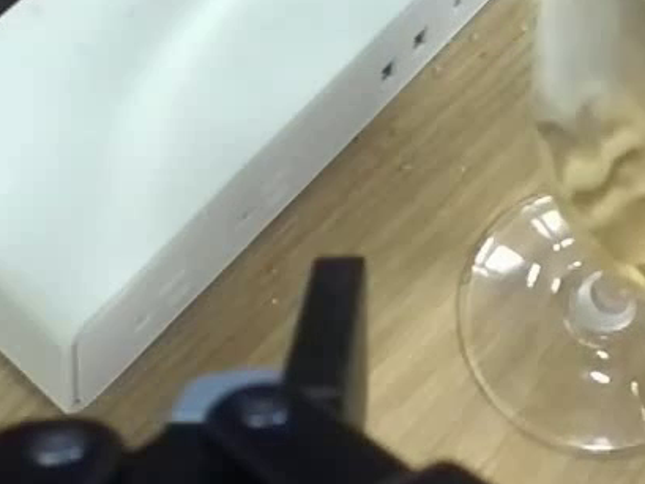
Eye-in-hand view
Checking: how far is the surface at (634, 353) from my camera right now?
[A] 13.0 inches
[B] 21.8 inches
A

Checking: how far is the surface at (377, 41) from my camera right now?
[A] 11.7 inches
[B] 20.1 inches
A

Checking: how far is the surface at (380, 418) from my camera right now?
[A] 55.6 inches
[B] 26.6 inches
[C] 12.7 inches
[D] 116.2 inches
C

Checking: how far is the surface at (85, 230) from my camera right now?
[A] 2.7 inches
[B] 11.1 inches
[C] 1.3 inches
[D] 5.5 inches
B

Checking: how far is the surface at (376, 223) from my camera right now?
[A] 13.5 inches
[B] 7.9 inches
A

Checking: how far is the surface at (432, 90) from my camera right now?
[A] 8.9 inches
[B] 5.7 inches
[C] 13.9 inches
C

